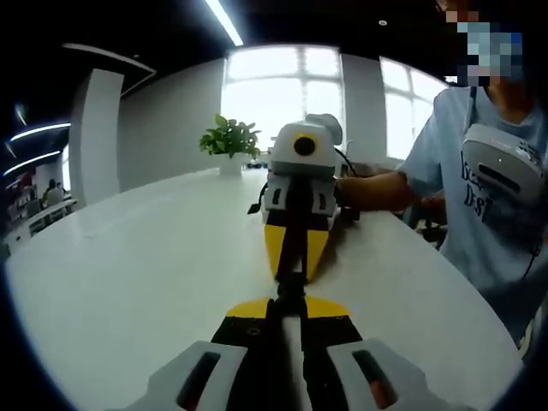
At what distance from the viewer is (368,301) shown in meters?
0.12

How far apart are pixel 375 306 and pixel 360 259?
0.243ft

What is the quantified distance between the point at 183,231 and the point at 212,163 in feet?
7.17

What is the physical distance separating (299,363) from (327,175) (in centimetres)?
19.1

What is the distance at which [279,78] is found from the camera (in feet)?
6.22

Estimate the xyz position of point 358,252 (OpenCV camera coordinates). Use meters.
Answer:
(0.092, 0.046, 0.200)

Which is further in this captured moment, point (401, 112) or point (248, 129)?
point (401, 112)

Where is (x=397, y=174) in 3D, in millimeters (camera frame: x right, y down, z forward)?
(242, -81, 315)

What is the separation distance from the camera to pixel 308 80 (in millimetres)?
1873

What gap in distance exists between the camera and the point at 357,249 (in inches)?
8.11

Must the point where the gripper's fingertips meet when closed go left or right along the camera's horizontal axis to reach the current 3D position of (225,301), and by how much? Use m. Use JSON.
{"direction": "left", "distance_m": 0.043}

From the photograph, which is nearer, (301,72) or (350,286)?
(350,286)

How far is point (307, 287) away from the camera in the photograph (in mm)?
149

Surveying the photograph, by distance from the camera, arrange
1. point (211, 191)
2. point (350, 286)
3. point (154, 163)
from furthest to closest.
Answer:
1. point (154, 163)
2. point (211, 191)
3. point (350, 286)

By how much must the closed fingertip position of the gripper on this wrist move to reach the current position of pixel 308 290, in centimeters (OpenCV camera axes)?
(2.6, 1.6, 2.1)

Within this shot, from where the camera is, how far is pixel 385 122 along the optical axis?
1871mm

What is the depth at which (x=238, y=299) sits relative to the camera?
0.13 meters

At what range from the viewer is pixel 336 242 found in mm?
225

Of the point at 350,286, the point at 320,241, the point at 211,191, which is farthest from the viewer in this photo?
the point at 211,191

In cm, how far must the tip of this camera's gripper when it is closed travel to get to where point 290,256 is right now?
6.5

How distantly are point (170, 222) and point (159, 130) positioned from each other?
2624mm

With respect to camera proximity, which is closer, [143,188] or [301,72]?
[143,188]

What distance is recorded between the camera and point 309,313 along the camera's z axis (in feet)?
0.27

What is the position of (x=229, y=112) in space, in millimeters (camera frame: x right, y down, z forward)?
(-685, -1339, 2084)

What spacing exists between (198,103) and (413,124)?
3.01 metres

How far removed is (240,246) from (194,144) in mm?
2394

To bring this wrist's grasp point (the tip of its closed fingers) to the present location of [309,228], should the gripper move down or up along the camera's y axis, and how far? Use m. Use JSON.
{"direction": "up", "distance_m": 0.036}
